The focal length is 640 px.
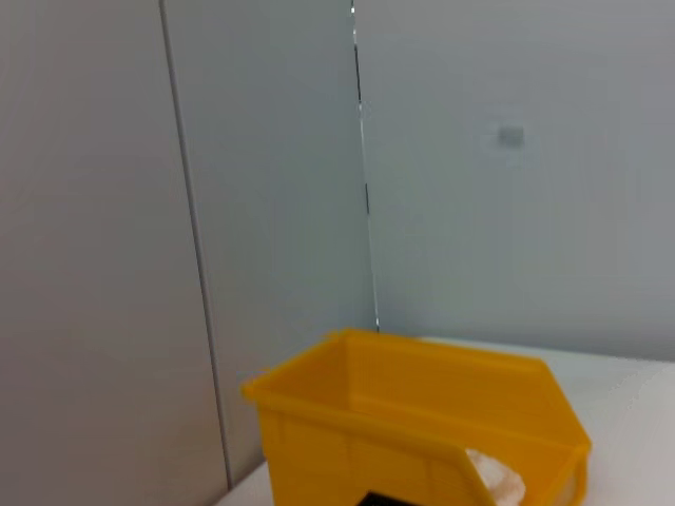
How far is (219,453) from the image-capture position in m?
0.572

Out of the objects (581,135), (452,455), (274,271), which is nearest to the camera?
(452,455)

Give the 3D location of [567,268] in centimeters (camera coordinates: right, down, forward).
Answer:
(29.4, 1.6, 79.9)

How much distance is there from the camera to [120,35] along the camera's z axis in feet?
1.532

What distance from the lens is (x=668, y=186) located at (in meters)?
0.734

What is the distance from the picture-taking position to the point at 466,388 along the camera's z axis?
0.514m

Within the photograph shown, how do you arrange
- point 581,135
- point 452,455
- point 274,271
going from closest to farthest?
point 452,455 < point 274,271 < point 581,135

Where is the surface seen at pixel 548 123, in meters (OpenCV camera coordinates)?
(0.260, -0.157, 0.769)

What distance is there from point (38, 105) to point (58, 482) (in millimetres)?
244

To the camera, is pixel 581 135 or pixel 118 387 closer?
pixel 118 387

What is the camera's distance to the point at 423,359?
1.749ft

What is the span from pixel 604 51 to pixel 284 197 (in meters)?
0.397

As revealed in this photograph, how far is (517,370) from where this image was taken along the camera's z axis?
0.486 metres

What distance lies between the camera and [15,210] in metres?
0.398

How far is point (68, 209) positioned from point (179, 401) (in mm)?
187

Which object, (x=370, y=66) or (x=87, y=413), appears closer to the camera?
(x=87, y=413)

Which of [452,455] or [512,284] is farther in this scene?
[512,284]

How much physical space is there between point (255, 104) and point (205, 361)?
251mm

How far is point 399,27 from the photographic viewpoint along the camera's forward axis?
81.6cm

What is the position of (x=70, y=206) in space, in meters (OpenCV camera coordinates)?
(-0.173, -0.033, 0.431)

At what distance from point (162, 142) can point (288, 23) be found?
0.252 metres

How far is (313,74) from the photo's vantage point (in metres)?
0.740

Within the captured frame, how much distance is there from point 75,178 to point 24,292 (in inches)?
3.27
